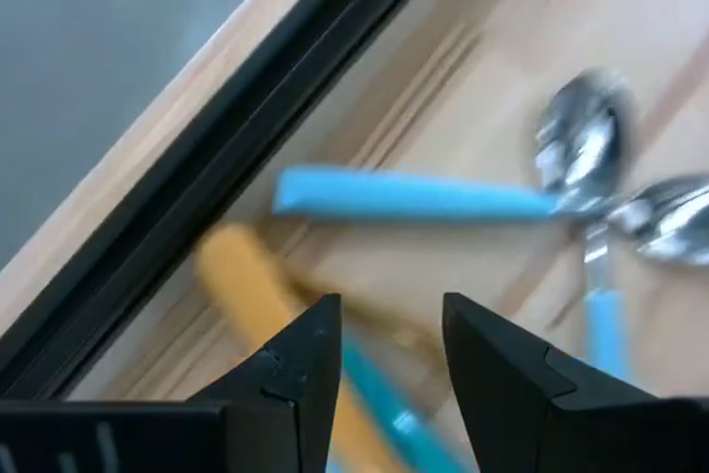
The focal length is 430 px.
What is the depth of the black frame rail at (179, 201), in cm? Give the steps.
Actual size ≈ 2.4 cm
Edge pixels: (145, 172), (208, 227)
Apparent size = √((208 - 145)² + (227 - 172)²) = 84 px
Depth = focal length × actual size / apparent size = 430 × 2.4 / 84 = 12.3 cm
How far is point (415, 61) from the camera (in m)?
0.145
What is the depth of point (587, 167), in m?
0.134
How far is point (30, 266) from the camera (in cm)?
14.1
